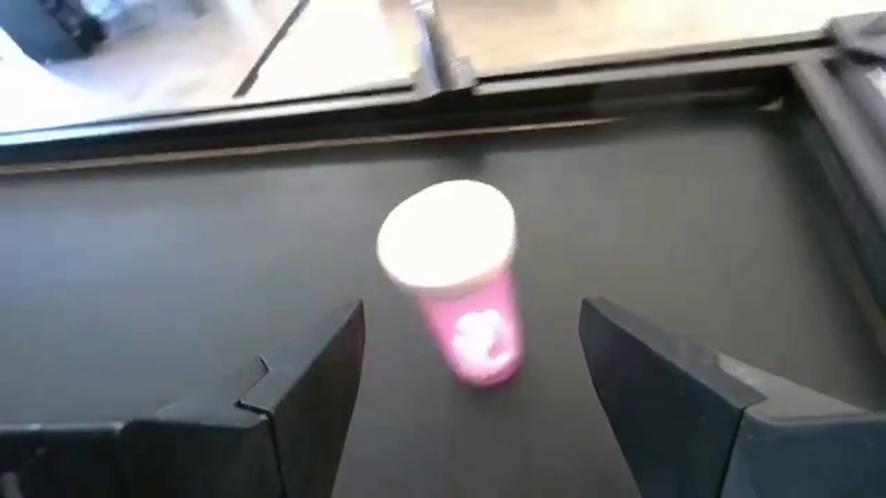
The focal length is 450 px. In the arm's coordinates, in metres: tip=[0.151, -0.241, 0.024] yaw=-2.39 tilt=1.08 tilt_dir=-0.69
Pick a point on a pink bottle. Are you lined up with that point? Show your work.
Pink bottle: pixel (447, 234)
Spot straight below the gripper: (484, 324)
Offset right in the image ≈ -0.003 m
Offset up in the image ≈ 0.006 m
Image right, in the arm's axes = (cos(yaw), sin(yaw)) = (cos(-2.39), sin(-2.39)) = (-0.731, -0.683)
Image up, in the arm's axes = (-sin(yaw), cos(yaw)) = (0.683, -0.731)
Move = offset right × image right + offset up × image up = -0.003 × (-0.731, -0.683) + 0.006 × (0.683, -0.731) = (0.006, -0.002) m
Target = tip + move = (0.151, -0.241) + (0.006, -0.002) = (0.157, -0.243) m
Length of the move = √(0.006² + (-0.002)²) = 0.006 m
Lined up (within 0.02 m)? 0.006 < 0.02, so yes
